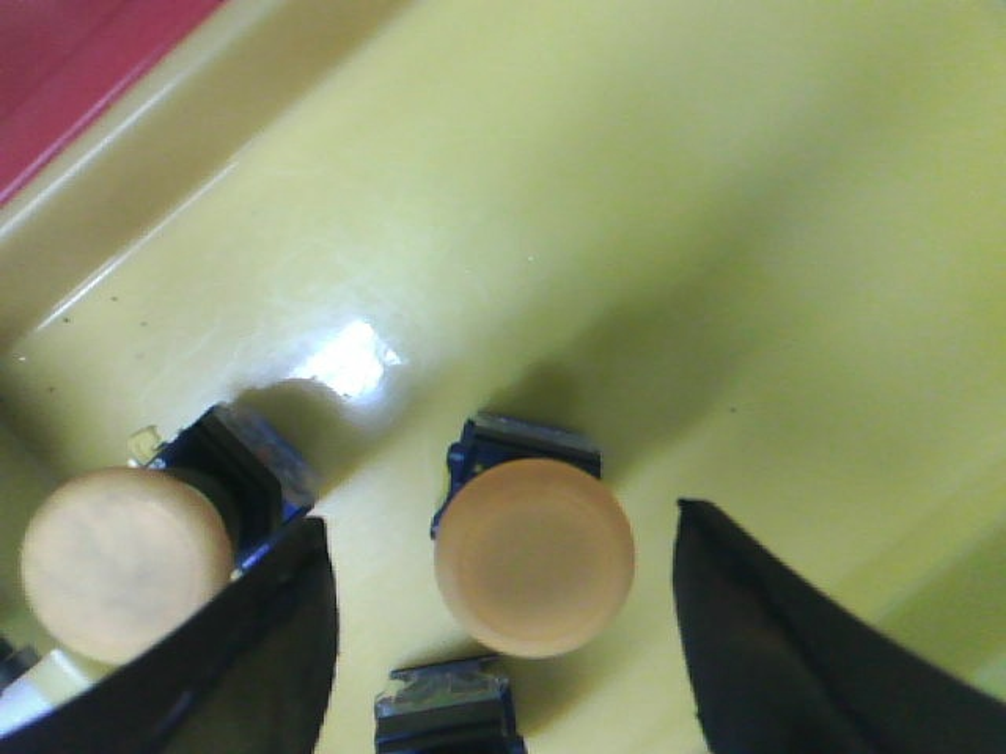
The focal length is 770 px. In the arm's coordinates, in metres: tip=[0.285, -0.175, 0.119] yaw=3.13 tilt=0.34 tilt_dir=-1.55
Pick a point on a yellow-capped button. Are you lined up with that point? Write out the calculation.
Yellow-capped button: pixel (535, 553)
Where the gripper would land: (518, 522)
Offset right in the image ≈ 0.003 m
Offset up in the image ≈ -0.006 m
Image right, in the arm's axes = (cos(yaw), sin(yaw)) = (cos(3.13), sin(3.13)) = (-1.000, 0.012)
Image up, in the arm's axes = (-sin(yaw), cos(yaw)) = (-0.012, -1.000)
Move = offset right * image right + offset up * image up = 0.003 * (-1.000, 0.012) + (-0.006) * (-0.012, -1.000) = (-0.003, 0.006) m
Target = tip + move = (0.285, -0.175) + (-0.003, 0.006) = (0.282, -0.169) m
Length of the move = sqrt((-0.003)^2 + 0.006^2) = 0.007 m
Lined up (within 0.02 m)? 0.007 < 0.02, so yes
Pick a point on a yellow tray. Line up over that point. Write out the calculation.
Yellow tray: pixel (676, 206)
Where the gripper would land: (518, 522)
Offset right in the image ≈ 0.046 m
Offset up in the image ≈ 0.072 m
Image right, in the arm's axes = (cos(yaw), sin(yaw)) = (cos(3.13), sin(3.13)) = (-1.000, 0.012)
Image up, in the arm's axes = (-sin(yaw), cos(yaw)) = (-0.012, -1.000)
Move = offset right * image right + offset up * image up = 0.046 * (-1.000, 0.012) + 0.072 * (-0.012, -1.000) = (-0.047, -0.071) m
Target = tip + move = (0.285, -0.175) + (-0.047, -0.071) = (0.238, -0.246) m
Length of the move = sqrt((-0.047)^2 + (-0.071)^2) = 0.085 m
Lined up already (within 0.02 m)? 0.085 >= 0.02, so no
